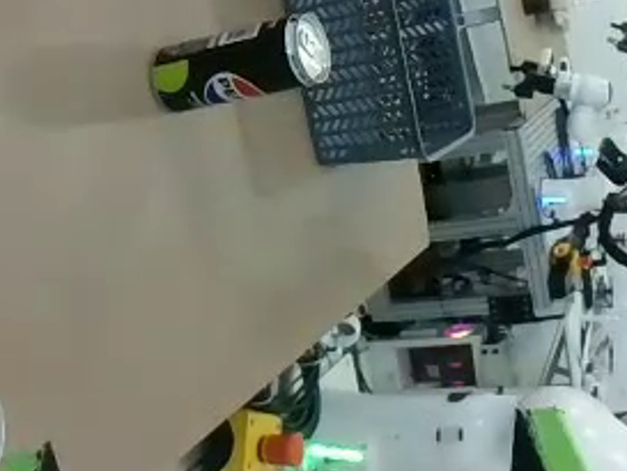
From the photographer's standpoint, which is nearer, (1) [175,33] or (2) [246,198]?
(1) [175,33]

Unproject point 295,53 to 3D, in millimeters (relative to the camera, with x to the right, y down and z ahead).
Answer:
(-13, -132, 599)

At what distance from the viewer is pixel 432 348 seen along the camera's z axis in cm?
299.4

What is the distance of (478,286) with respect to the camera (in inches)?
110.98

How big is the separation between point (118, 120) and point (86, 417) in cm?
22.4

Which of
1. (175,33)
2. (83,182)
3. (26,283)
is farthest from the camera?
(175,33)

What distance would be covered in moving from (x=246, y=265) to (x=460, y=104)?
39.3 cm

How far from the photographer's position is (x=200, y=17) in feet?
2.394

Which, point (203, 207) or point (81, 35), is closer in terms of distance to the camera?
point (81, 35)

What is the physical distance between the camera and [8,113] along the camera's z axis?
51.9 cm

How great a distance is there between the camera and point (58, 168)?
1.829ft

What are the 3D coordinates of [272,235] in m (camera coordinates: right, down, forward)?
(-0.040, 0.000, 0.816)

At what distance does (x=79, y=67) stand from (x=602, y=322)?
2680mm

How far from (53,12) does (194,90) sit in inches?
5.27

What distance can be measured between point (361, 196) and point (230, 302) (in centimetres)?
32.3

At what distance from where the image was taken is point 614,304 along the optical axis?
292.9 cm

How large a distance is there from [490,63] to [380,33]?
289.8cm

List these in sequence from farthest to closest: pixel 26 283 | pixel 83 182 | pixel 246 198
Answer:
pixel 246 198, pixel 83 182, pixel 26 283

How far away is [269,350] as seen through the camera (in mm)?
792

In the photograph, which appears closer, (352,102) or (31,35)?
(31,35)

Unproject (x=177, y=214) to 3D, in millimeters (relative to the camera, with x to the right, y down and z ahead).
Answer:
(-111, -17, 680)

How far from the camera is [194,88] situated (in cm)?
64.8

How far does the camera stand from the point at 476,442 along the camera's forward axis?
3.248 feet
